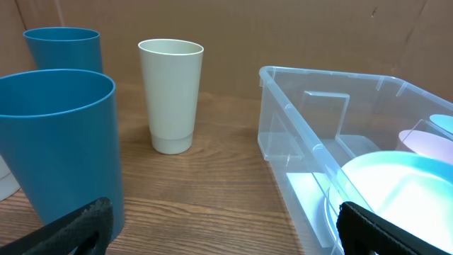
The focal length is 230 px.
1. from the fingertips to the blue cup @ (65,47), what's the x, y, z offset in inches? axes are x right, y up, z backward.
(-8.1, 5.4, -7.7)
